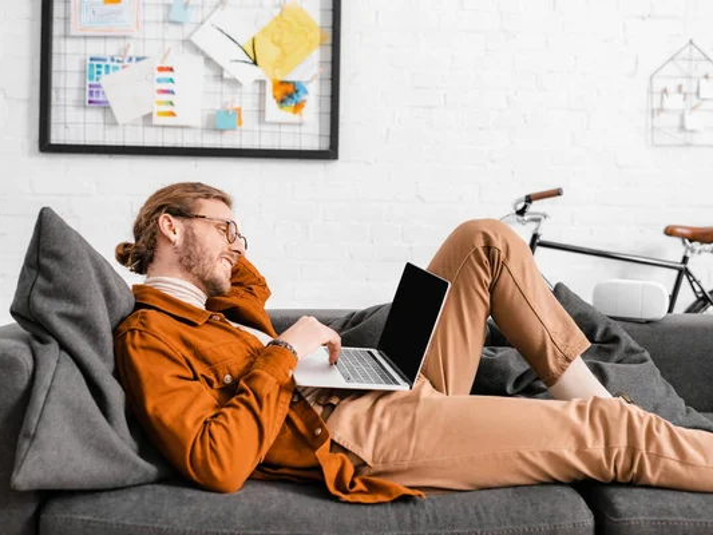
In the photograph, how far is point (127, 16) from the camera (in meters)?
2.99

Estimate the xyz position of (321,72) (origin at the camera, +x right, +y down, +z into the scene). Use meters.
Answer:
(-0.14, -0.79, 3.03)

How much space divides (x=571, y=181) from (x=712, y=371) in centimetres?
119

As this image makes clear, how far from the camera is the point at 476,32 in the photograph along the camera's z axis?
3070 millimetres

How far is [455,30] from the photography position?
3.06 metres

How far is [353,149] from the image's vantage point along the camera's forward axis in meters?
3.07

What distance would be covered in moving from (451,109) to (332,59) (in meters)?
0.53

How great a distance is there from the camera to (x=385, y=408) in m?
1.46

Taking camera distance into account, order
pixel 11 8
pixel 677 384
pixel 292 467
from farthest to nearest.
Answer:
1. pixel 11 8
2. pixel 677 384
3. pixel 292 467

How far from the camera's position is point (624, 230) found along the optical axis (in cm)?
314

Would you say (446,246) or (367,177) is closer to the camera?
(446,246)

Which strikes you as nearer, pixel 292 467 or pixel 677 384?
pixel 292 467

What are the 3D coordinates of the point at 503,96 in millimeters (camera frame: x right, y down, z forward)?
(609, -706, 3092)

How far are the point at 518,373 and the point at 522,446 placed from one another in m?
0.55

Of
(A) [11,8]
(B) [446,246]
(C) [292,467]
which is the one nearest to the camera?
(C) [292,467]

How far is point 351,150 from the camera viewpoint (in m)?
3.07

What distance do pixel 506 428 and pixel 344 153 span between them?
1.88 metres

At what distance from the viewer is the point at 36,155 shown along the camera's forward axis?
3025 millimetres

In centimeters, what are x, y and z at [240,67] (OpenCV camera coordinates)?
(-47, -80, 301)

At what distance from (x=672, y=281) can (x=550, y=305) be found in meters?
1.69

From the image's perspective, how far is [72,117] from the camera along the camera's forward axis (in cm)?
302

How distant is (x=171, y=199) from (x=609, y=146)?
6.83ft

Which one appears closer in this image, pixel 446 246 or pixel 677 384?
pixel 446 246
